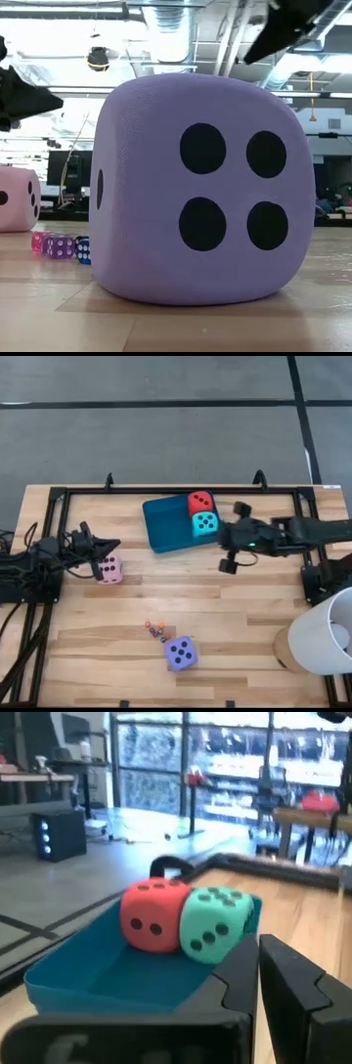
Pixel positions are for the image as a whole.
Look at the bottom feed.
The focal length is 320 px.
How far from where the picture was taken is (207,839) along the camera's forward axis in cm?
472.3

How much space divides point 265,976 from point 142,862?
359.3 cm

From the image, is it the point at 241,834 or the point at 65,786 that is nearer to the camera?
the point at 65,786

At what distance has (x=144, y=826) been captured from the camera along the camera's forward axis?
507.9 centimetres

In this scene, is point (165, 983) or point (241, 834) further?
point (241, 834)

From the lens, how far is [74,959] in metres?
0.347

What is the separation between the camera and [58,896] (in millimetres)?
2767

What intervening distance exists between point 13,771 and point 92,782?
88.06 inches

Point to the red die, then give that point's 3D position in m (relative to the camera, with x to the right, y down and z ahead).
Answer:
[152, 915], at (-0.028, 0.035, 0.407)

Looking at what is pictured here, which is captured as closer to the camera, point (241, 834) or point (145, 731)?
point (241, 834)

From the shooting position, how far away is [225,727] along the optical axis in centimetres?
431.0

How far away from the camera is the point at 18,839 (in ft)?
12.805

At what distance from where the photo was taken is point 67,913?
2477 millimetres

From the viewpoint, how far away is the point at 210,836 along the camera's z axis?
15.743ft

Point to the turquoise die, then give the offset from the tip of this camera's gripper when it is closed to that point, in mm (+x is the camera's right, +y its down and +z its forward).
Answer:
(214,923), offset (18, 23, 275)

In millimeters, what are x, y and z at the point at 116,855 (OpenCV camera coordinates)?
(-669, -382, 3892)

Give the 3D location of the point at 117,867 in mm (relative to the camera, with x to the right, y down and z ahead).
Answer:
(-594, -221, 3510)

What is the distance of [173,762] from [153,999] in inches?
193.70

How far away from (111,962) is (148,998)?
8.5cm
